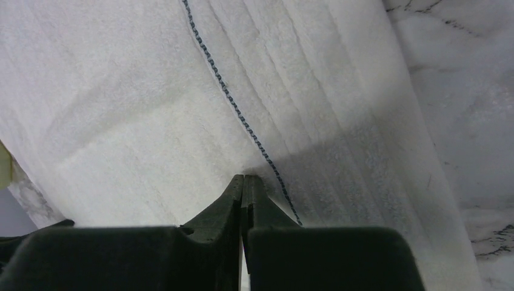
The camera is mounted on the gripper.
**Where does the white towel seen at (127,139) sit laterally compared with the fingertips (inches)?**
Estimate: 3.8 inches left.

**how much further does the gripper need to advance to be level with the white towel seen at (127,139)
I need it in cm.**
5.6 centimeters more.

